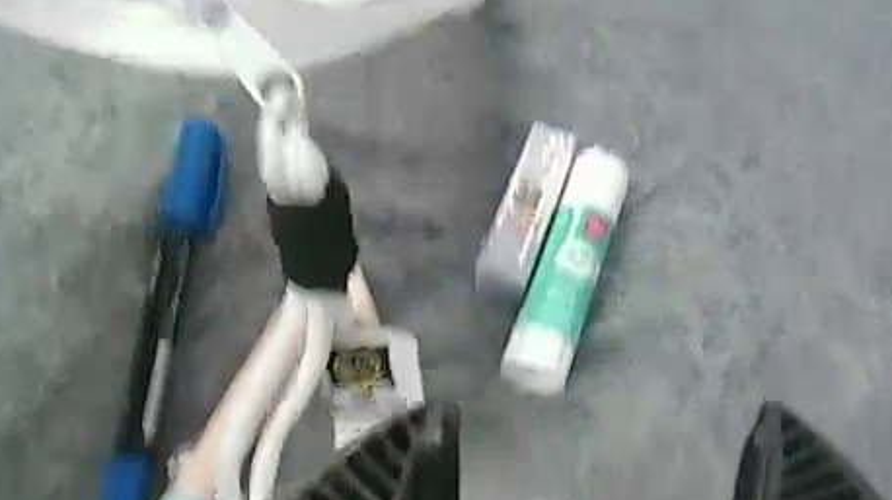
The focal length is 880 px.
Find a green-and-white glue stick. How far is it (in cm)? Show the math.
Position in the image: (552, 314)
Endpoints: (539, 261), (596, 281)
Size in pixels = √((596 − 539)² + (281 − 261)²) = 60 px
Real size ≈ 1.9 cm
Distance from the camera = focal length × real size / size in pixels = 880 × 1.9 / 60 = 27.9 cm
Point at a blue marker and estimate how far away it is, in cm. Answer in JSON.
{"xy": [189, 214], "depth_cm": 27.7}
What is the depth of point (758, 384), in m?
0.28
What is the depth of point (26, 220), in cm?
27.8
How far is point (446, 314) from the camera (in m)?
0.28
